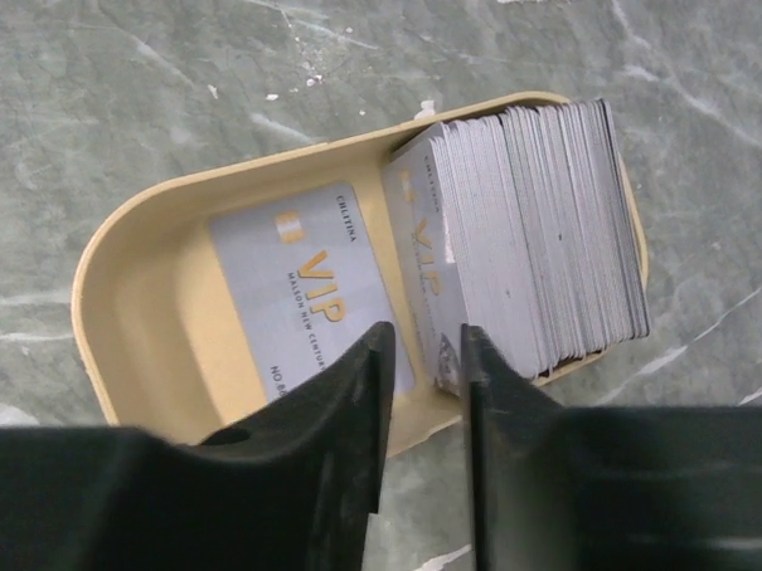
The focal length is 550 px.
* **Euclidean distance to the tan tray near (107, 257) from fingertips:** 9.8 cm
